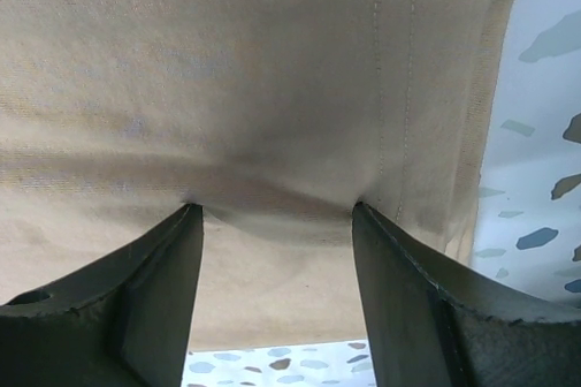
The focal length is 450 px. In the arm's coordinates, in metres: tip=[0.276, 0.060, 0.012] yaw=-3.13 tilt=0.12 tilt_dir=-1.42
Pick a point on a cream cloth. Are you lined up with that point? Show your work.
Cream cloth: at (267, 51)
Spot straight below the gripper: (276, 212)
Offset right in the image ≈ -0.001 m
Offset up in the image ≈ 0.061 m
Image right, in the arm's axes = (cos(yaw), sin(yaw)) = (cos(-3.13), sin(-3.13)) = (-1.000, -0.012)
Image up, in the arm's axes = (-sin(yaw), cos(yaw)) = (0.012, -1.000)
Move = offset right * image right + offset up * image up = -0.001 * (-1.000, -0.012) + 0.061 * (0.012, -1.000) = (0.002, -0.061) m
Target = tip + move = (0.276, 0.060) + (0.002, -0.061) = (0.278, -0.001) m
Distance to move = sqrt(0.002^2 + (-0.061)^2) = 0.061 m
Lined up (within 0.02 m)? 0.061 >= 0.02, so no
